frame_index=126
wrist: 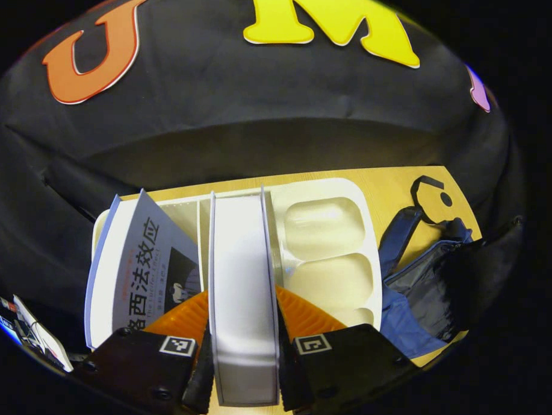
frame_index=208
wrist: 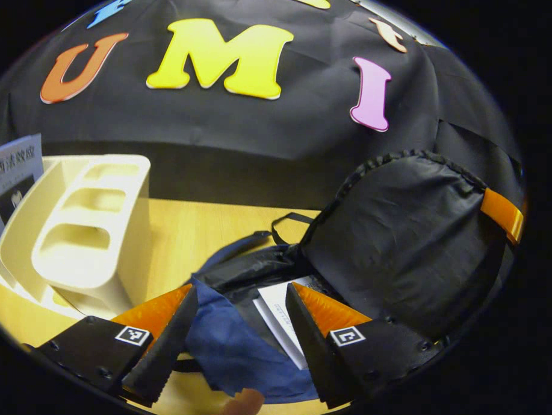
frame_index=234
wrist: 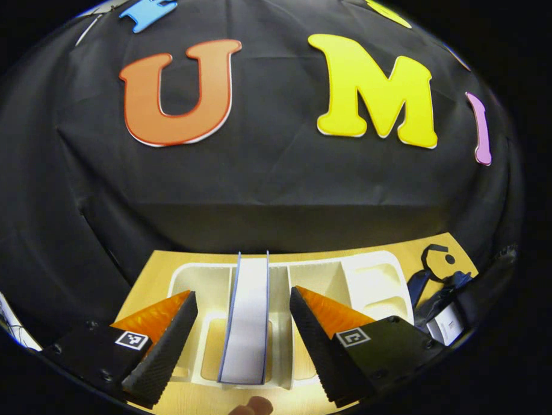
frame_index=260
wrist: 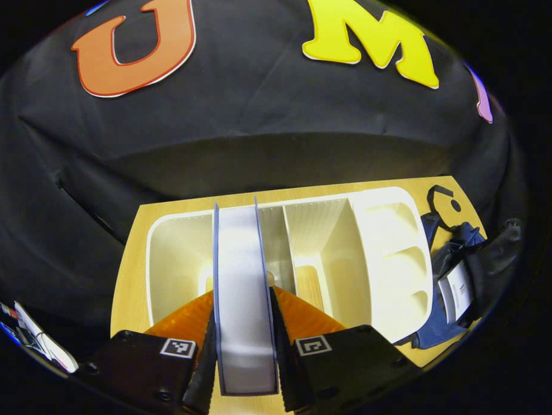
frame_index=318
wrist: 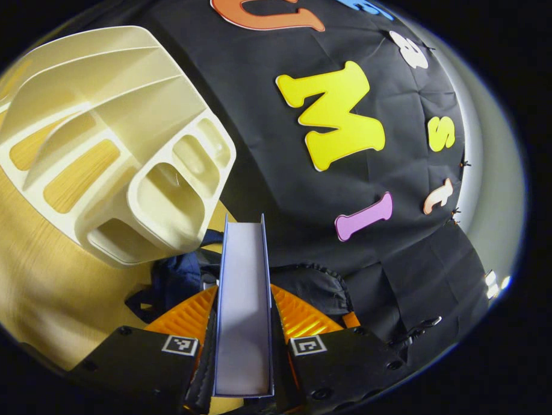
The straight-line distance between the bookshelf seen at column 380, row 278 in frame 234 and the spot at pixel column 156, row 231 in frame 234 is 57 cm.
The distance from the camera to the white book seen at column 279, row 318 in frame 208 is 22 cm.
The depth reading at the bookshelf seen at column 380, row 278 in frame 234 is 27 cm.
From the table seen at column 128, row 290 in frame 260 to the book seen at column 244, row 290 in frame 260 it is 32 cm.
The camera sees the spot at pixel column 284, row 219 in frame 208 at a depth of 60 cm.
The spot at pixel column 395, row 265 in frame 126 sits 31 cm from the camera.
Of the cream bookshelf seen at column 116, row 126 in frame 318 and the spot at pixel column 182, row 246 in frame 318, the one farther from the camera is the cream bookshelf seen at column 116, row 126 in frame 318.
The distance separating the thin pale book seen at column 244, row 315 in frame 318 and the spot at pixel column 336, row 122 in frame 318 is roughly 61 cm.
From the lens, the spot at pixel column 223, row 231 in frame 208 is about 47 cm away.
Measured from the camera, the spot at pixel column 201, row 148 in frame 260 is 35 cm away.
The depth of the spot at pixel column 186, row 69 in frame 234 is 28 cm.
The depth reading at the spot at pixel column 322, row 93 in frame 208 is 46 cm.
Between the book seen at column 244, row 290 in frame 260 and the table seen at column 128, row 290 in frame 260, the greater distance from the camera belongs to the table.
